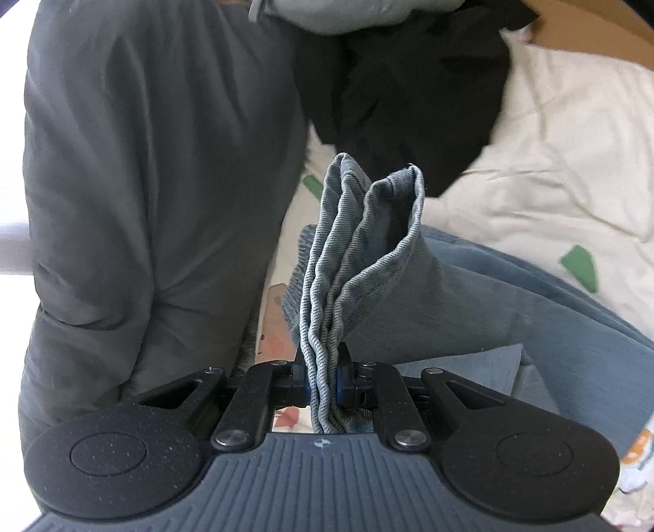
(1) Distance of the dark grey garment at pixel [143, 163] from camera < 63 cm? Yes or no?
Solution: Yes
(2) Estimate the distance that separates the spot at pixel [245, 237] and the spot at pixel [129, 295]. Answer in cm.
Solution: Approx. 20.0 cm
